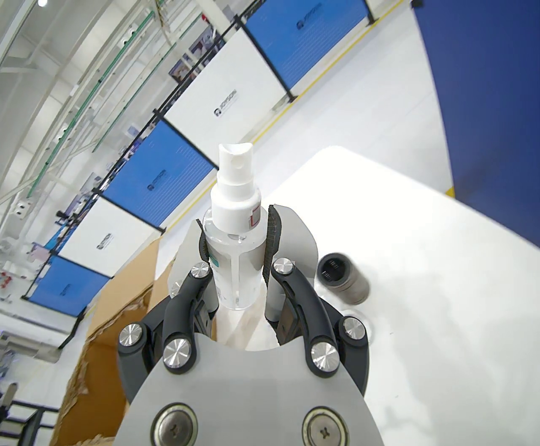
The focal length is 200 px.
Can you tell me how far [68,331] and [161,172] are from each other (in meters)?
3.594

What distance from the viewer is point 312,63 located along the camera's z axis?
268.8 cm

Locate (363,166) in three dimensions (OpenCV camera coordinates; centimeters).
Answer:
(22.6, -10.6, 43.0)

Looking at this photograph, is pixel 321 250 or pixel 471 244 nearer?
pixel 471 244

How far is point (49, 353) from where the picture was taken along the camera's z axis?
3.349 m

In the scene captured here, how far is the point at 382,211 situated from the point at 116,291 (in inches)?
24.16

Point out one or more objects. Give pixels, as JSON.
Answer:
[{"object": "spray bottle", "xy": [233, 262]}]

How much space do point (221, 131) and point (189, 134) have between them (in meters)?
0.438

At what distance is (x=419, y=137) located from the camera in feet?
4.003

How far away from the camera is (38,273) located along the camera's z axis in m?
3.254

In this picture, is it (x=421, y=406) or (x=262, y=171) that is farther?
(x=262, y=171)

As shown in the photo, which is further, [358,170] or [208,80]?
[208,80]

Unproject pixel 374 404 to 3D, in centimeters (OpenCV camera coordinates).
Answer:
(13.0, 21.3, 20.6)

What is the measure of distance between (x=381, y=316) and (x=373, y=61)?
9.123ft

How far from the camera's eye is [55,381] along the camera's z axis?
2.928 m

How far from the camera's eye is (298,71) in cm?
270.0

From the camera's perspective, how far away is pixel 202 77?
245.6 centimetres

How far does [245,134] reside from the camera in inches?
116.72
